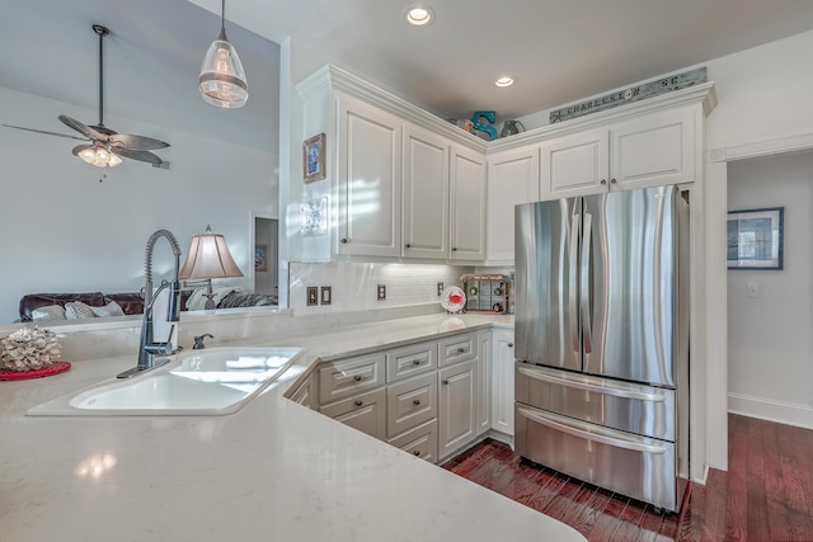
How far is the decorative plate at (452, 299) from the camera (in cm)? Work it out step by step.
Edges: (452, 285), (452, 313)
Physical span: about 23.3 cm
Span in pixels = 313 - 285 = 28 px
Focal length: about 370 px
Depth = focal length * physical span / span in pixels = 370 * 23.3 / 28 = 307.9 cm
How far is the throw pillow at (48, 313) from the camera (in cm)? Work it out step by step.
Edges: (31, 314), (64, 312)
Physical span: about 24.0 cm
Span in pixels = sqrt((64 - 31)^2 + (314 - 312)^2) = 33 px
Depth = focal length * physical span / span in pixels = 370 * 24.0 / 33 = 269.1 cm
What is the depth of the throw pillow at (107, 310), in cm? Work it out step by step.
Edges: (91, 310), (121, 308)
Physical span: about 25.5 cm
Span in pixels = sqrt((121 - 91)^2 + (310 - 308)^2) = 30 px
Depth = focal length * physical span / span in pixels = 370 * 25.5 / 30 = 314.5 cm
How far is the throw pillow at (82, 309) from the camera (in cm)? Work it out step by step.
Edges: (64, 315), (94, 313)
Physical span: about 22.5 cm
Span in pixels = sqrt((94 - 64)^2 + (315 - 313)^2) = 30 px
Depth = focal length * physical span / span in pixels = 370 * 22.5 / 30 = 277.5 cm
